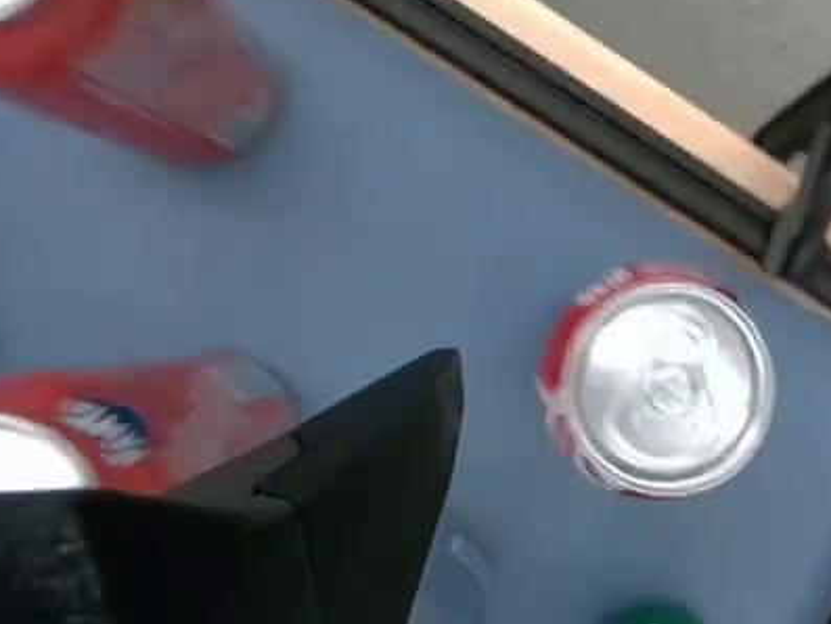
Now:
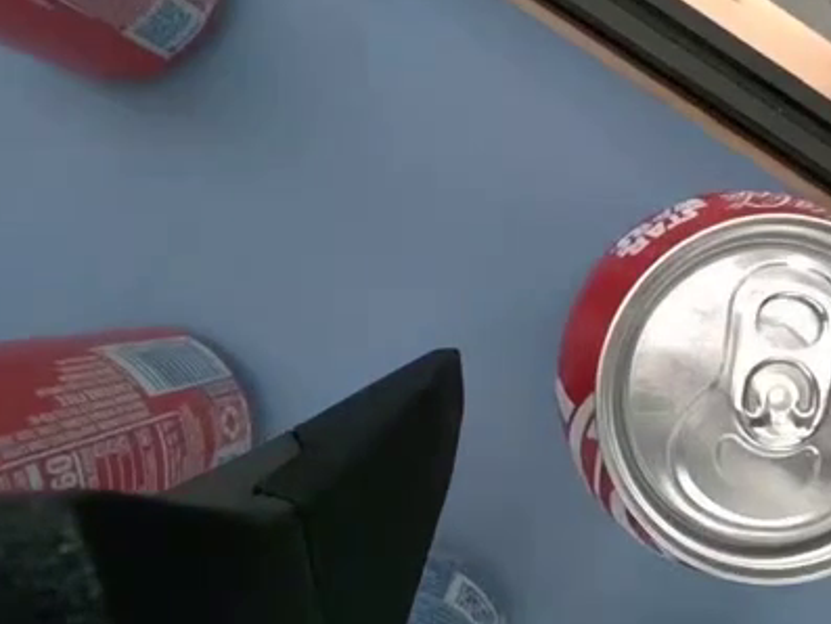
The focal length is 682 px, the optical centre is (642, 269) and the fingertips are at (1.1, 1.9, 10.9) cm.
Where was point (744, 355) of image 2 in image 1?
[653, 359]
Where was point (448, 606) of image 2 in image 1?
[453, 555]
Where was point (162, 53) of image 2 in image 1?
[233, 147]
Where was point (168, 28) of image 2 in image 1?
[240, 130]
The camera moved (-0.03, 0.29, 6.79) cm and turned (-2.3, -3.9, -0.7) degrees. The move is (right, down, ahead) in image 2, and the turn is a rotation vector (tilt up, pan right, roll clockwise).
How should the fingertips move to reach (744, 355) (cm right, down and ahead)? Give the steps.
Same point in image 1: (653, 359)
Lens distortion: small
Without the rotation = (653, 359) rotated by (2.3, 3.9, 0.7) degrees = (698, 332)
Shift in x = 698 - 744 = -46 px
Pixels from centre = 698 - 642 = 56 px
Depth = (focal length * move right - pixels from centre * move ahead) / shift = (682 * (-0.03) - 56 * 6.79) / (-46) = (-20.46 - 380.24) / (-46) = -400.7 / (-46) = 8.7 cm
Right of the camera = (x - centre x) * depth / focal length = (744 - 642) * 8.7 / 682 = 1.3 cm
Down from the camera = (y - centre y) * depth / focal length = (355 - 269) * 8.7 / 682 = 1.1 cm
From the fingertips = (right, down, depth) - fingertips = (1.3, 1.1, 8.7) - (1.1, 1.9, 10.9) = (0.2, -0.8, -2.2) cm
If I closed now, would that point be between the fingertips? maybe
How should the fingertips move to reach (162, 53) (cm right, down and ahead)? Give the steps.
Same point in image 1: (233, 147)
Lens distortion: small
Without the rotation = (233, 147) rotated by (2.3, 3.9, 0.7) degrees = (292, 119)
Shift in x = 292 - 162 = 130 px
Pixels from centre = 292 - 642 = -350 px
Depth = (focal length * move right - pixels from centre * move ahead) / shift = (682 * (-0.03) - (-350) * 6.79) / 130 = (-20.46 - (-2376.5)) / 130 = 2356.04 / 130 = 18.1 cm
Right of the camera ≈ -12.9 cm
Down from the camera ≈ -5.9 cm
From the fingertips = (right, down, depth) - fingertips = (-12.9, -5.9, 18.1) - (1.1, 1.9, 10.9) = (-14.0, -7.8, 7.2) cm
If I closed now, would that point be between the fingertips? no
